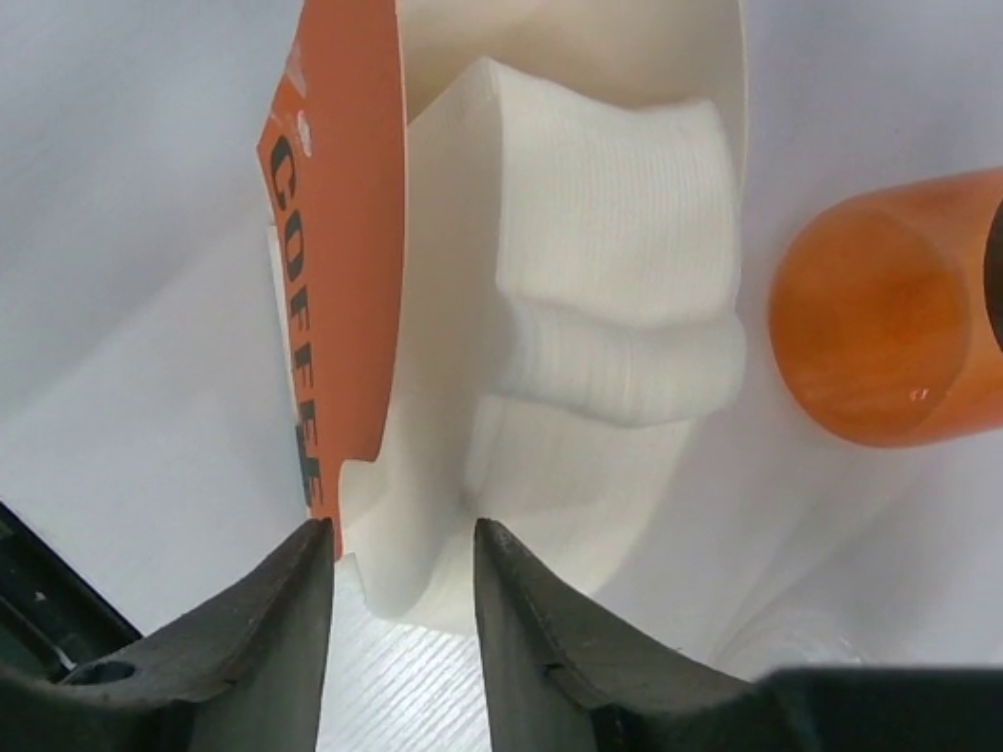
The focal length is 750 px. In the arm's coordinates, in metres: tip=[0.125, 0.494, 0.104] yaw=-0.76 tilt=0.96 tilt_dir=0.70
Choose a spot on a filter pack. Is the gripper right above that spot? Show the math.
Filter pack: pixel (344, 242)
Going straight down, the gripper lands at: (364, 525)
Error right in the image ≈ -0.011 m
Error up in the image ≈ 0.055 m
Image right, in the arm's axes = (cos(yaw), sin(yaw)) = (cos(-0.76), sin(-0.76)) = (0.725, -0.689)
Image up, in the arm's axes = (-sin(yaw), cos(yaw)) = (0.689, 0.725)
Move = error right × image right + error up × image up = -0.011 × (0.725, -0.689) + 0.055 × (0.689, 0.725) = (0.030, 0.047) m
New position = tip + move = (0.125, 0.494) + (0.030, 0.047) = (0.155, 0.541) m
Distance to move = √(0.030² + 0.047²) = 0.056 m
Lined up (within 0.02 m)? 0.056 ≥ 0.02, so no
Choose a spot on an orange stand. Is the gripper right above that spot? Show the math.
Orange stand: pixel (893, 318)
Going straight down, the gripper lands at: (364, 525)
Error right in the image ≈ 0.157 m
Error up in the image ≈ 0.061 m
Image right, in the arm's axes = (cos(yaw), sin(yaw)) = (cos(-0.76), sin(-0.76)) = (0.725, -0.689)
Image up, in the arm's axes = (-sin(yaw), cos(yaw)) = (0.689, 0.725)
Move = error right × image right + error up × image up = 0.157 × (0.725, -0.689) + 0.061 × (0.689, 0.725) = (0.156, -0.064) m
New position = tip + move = (0.125, 0.494) + (0.156, -0.064) = (0.281, 0.430) m
Distance to move = √(0.156² + (-0.064)²) = 0.169 m
Lined up (within 0.02 m)? 0.169 ≥ 0.02, so no
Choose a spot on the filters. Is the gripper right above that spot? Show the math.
Filters: pixel (608, 242)
Going straight down, the gripper lands at: (364, 525)
Error right in the image ≈ 0.033 m
Error up in the image ≈ 0.052 m
Image right, in the arm's axes = (cos(yaw), sin(yaw)) = (cos(-0.76), sin(-0.76)) = (0.725, -0.689)
Image up, in the arm's axes = (-sin(yaw), cos(yaw)) = (0.689, 0.725)
Move = error right × image right + error up × image up = 0.033 × (0.725, -0.689) + 0.052 × (0.689, 0.725) = (0.060, 0.015) m
New position = tip + move = (0.125, 0.494) + (0.060, 0.015) = (0.185, 0.509) m
Distance to move = √(0.060² + 0.015²) = 0.062 m
Lined up (within 0.02 m)? 0.062 ≥ 0.02, so no
